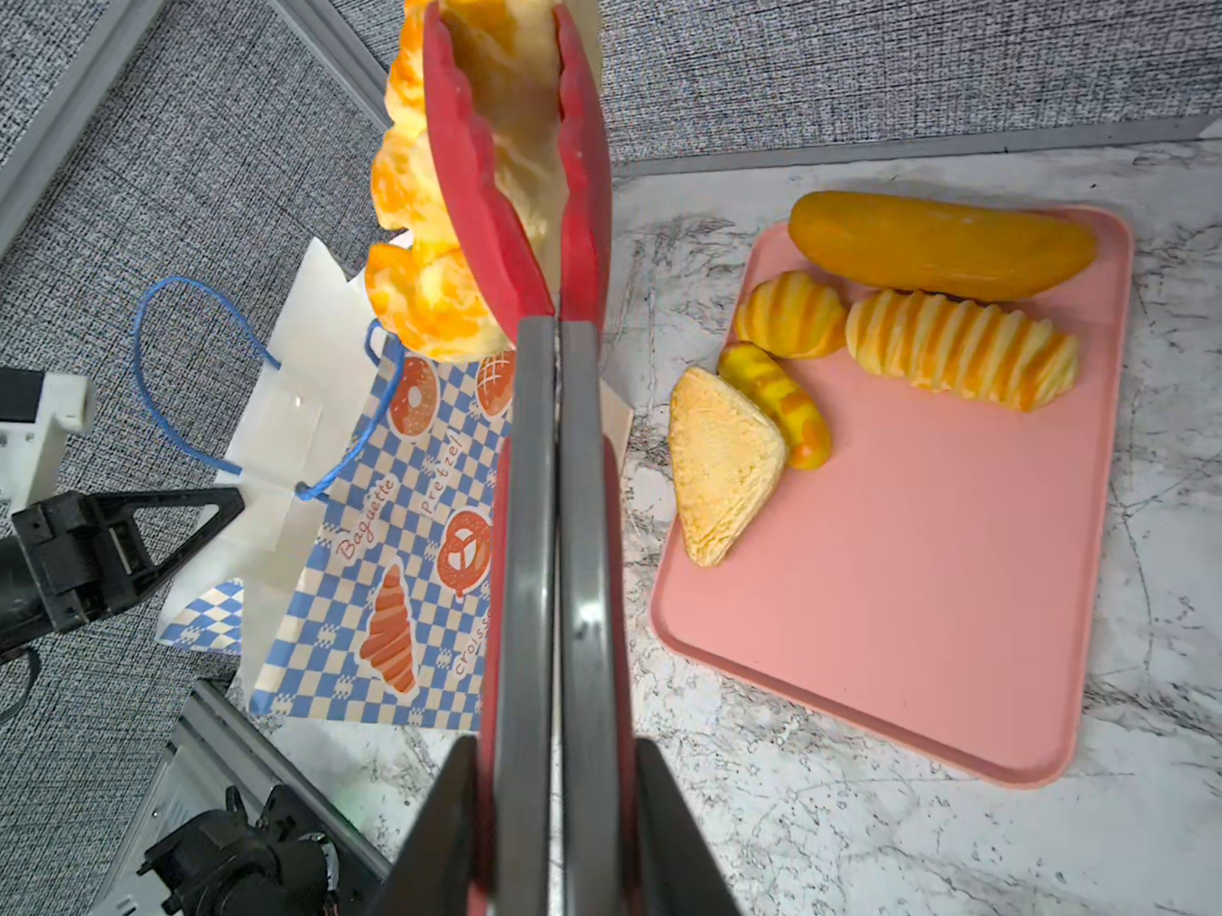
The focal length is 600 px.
Operator: Tell me if the long loaf near 980,352 would slide into a 100 millimeters opening without touching the sides. Write 1 for yes and 0 for no.
Robot: 1
Operator: Report the point-to-point distance between the long loaf near 980,352 and the pink tray near 902,595. Tell me briefly.
Robot: My estimate is 164 millimeters.
